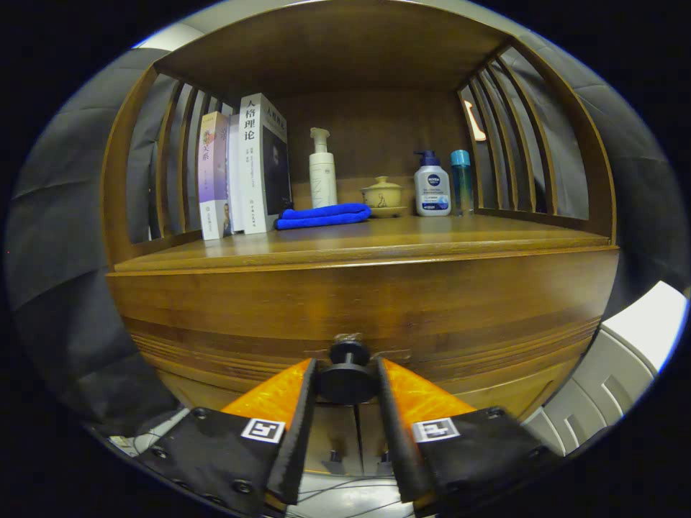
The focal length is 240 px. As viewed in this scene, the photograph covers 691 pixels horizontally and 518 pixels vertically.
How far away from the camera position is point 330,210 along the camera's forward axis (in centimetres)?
32.8

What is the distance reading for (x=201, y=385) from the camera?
0.508 feet

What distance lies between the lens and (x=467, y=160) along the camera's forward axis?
0.350 m

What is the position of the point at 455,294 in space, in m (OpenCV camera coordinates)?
(0.063, 0.023, 0.123)

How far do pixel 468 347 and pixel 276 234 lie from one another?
241mm

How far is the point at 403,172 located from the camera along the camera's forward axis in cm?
45.4

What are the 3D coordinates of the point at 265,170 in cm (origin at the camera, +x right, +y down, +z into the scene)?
(-12.0, -15.2, 31.7)

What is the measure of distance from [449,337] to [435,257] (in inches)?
2.32

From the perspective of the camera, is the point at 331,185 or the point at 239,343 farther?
the point at 331,185

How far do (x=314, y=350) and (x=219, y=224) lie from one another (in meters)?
0.264

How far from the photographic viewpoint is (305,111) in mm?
425

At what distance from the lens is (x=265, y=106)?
0.290 metres

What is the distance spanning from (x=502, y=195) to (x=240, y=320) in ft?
1.472

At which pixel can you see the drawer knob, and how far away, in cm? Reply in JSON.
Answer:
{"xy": [348, 375], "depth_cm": 11.0}

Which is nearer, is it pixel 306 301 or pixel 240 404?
pixel 240 404

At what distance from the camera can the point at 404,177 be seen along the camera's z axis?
45.6cm

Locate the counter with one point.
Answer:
(459, 233)

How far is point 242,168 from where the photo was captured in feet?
0.966

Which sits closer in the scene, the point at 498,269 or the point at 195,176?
the point at 498,269
